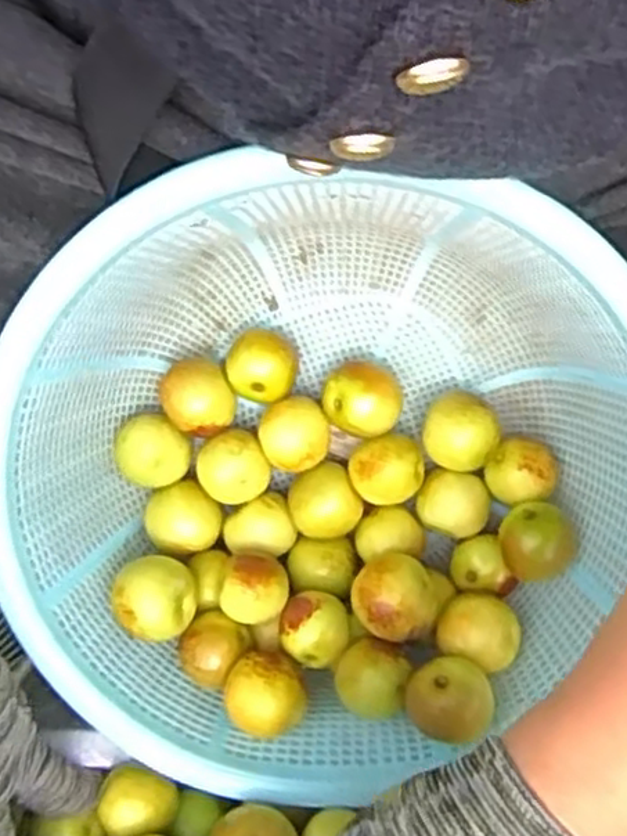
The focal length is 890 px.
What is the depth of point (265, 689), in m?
0.366
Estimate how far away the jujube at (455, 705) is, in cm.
37.6
